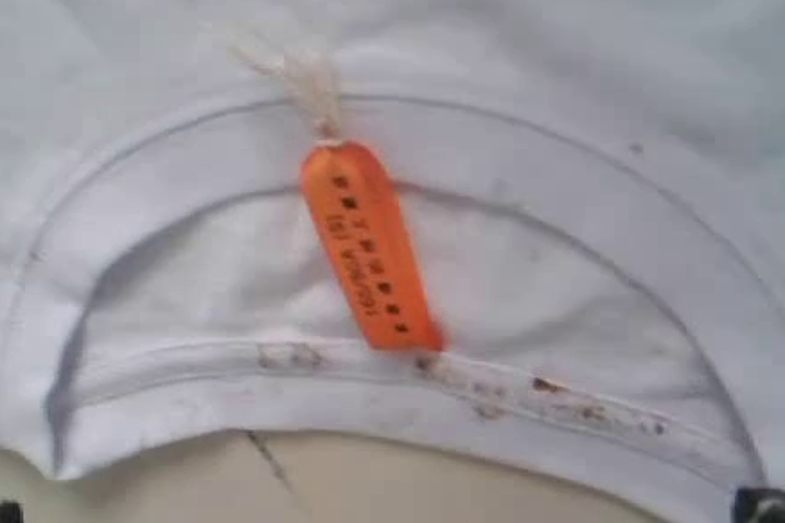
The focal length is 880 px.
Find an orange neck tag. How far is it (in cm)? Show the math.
Location: (356, 211)
Endpoints: (332, 144), (405, 347)
Size in the image = √((405 − 332)² + (347 − 144)²) = 216 px
Actual size ≈ 4.7 cm
Depth = focal length × actual size ÷ size in the image = 880 × 4.7 ÷ 216 = 19.1 cm
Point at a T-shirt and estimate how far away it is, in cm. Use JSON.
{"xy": [660, 148], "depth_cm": 17.1}
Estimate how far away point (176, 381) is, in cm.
23.0
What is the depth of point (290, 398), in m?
0.22
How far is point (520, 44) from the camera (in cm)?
17.1
